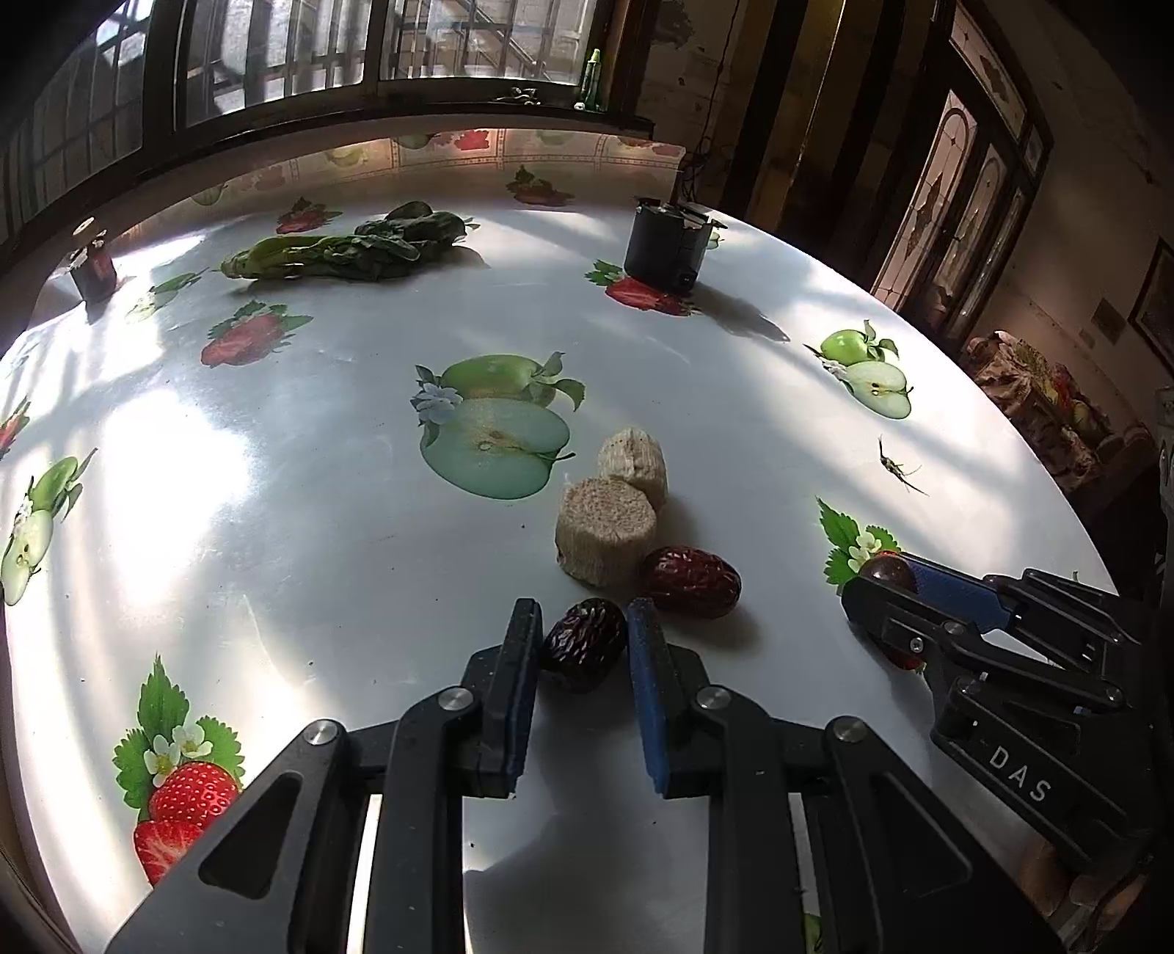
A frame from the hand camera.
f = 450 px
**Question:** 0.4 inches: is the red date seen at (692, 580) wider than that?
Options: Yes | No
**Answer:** Yes

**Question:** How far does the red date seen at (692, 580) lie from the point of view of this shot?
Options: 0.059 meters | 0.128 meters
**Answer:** 0.128 meters

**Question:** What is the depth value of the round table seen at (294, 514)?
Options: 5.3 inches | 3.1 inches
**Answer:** 5.3 inches

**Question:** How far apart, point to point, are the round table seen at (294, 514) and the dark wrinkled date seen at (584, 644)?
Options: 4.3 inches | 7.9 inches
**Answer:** 4.3 inches

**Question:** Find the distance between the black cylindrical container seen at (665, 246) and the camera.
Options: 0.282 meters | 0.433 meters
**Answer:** 0.282 meters

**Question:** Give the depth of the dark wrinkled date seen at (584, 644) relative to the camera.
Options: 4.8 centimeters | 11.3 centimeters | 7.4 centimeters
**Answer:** 11.3 centimeters

